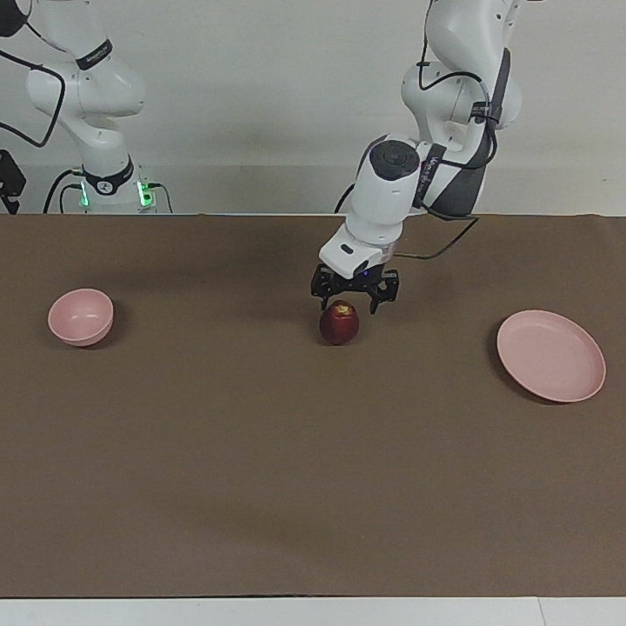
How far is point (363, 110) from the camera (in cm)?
174.7
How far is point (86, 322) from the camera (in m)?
1.06
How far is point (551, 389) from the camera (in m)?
0.97
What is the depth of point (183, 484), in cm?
87.3
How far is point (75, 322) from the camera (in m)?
1.05
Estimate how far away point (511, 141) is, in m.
1.85
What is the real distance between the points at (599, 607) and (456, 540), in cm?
20.9
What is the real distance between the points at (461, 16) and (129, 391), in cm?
79.7
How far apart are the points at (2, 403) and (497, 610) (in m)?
0.86
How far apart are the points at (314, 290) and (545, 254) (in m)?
0.59
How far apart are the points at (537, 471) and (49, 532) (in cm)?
79.5
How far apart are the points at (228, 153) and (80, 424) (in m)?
1.22
